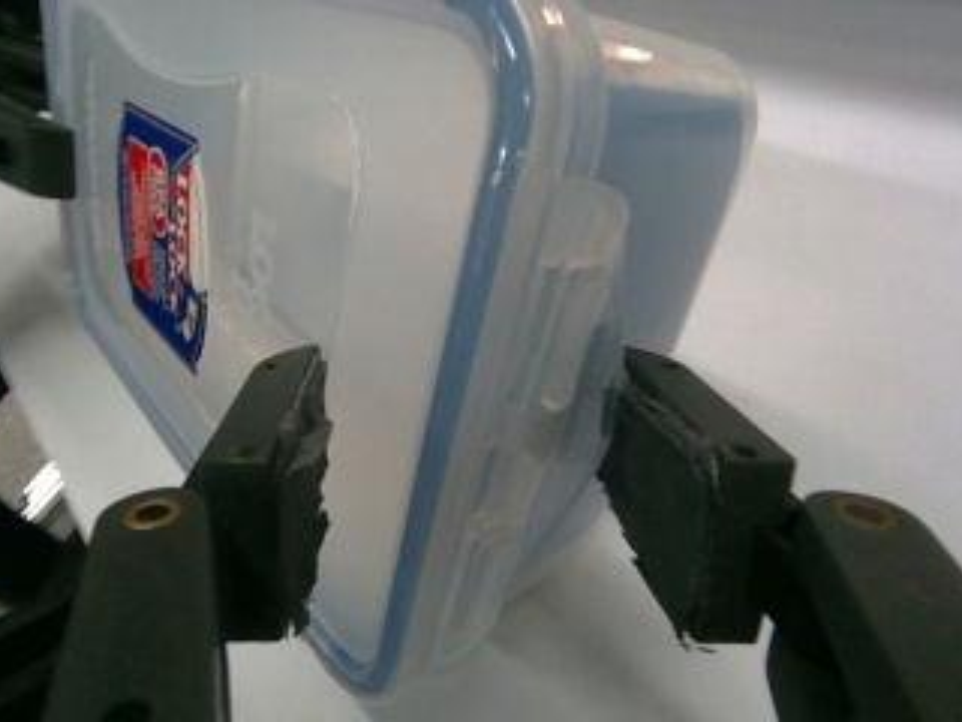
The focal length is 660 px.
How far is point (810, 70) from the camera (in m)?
0.198
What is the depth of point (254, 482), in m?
0.068
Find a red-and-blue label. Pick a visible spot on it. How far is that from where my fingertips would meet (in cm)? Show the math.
Where the fingertips would meet: at (459, 398), depth ≈ 11.2 cm
Red-and-blue label: at (175, 227), depth ≈ 17.6 cm
Ahead = object depth − fingertip depth = 17.6 − 11.2 = 6.4 cm
Right of the fingertips ≈ -7.1 cm
Down from the fingertips ≈ -4.2 cm
Total distance = √(ahead² + right² + down²) = √(6.4² + (-7.1)² + (-4.2)²) = 10.4 cm
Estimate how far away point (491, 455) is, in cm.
8.8
